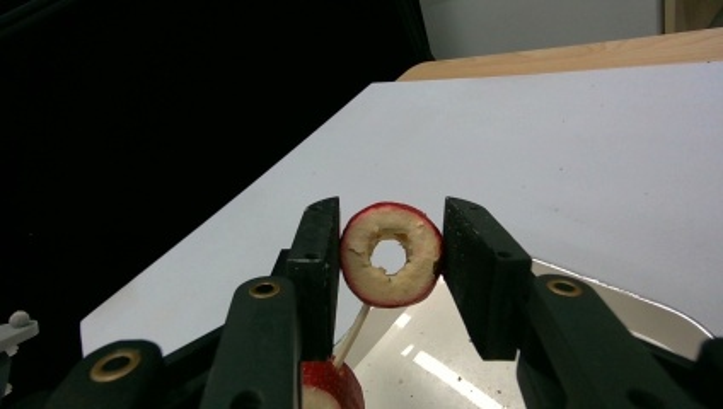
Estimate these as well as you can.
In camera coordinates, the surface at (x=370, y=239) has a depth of 0.084 m.
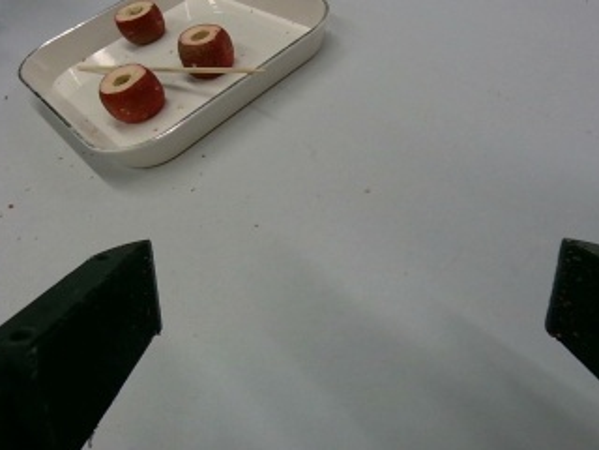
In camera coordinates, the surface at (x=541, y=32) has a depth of 0.203 m.
